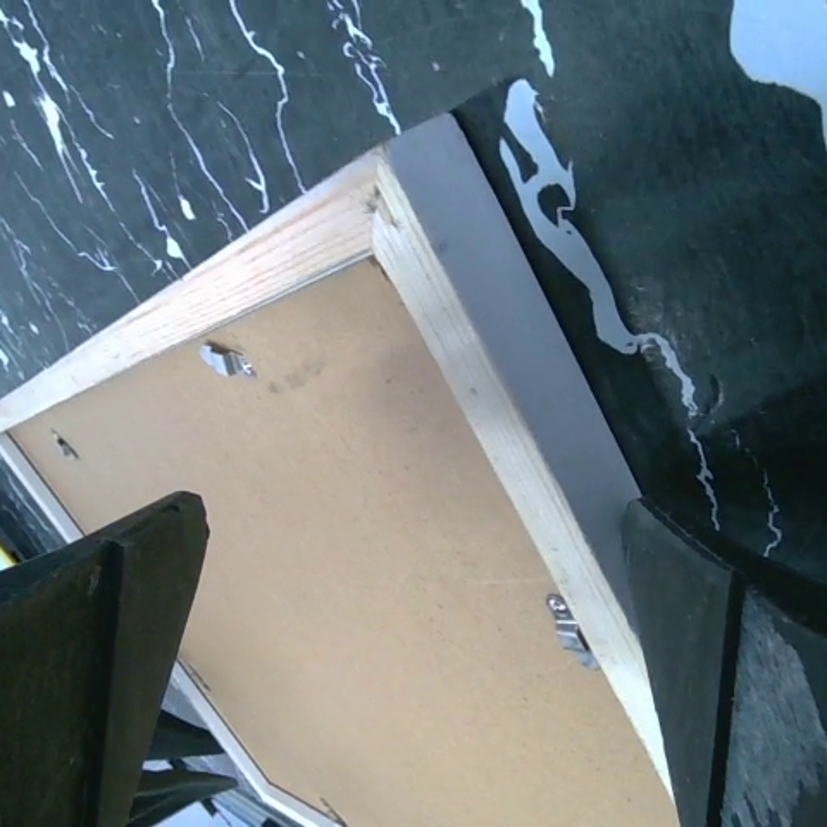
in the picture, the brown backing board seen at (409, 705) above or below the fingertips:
below
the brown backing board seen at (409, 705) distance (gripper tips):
16 cm
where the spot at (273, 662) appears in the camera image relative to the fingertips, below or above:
below
